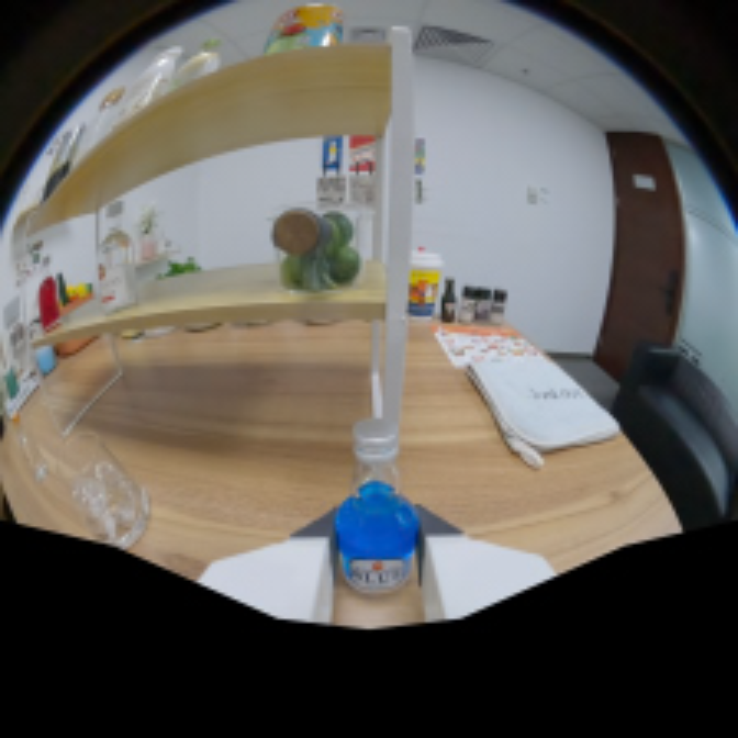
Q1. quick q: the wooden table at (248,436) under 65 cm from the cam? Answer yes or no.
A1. yes

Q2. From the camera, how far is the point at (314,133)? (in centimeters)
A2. 23.1

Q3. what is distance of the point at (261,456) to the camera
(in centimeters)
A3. 26.0

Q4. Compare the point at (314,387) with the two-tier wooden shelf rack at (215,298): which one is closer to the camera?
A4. two-tier wooden shelf rack at (215,298)

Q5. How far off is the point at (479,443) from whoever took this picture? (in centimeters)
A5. 28.4

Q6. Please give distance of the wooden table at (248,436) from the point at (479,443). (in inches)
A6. 9.7

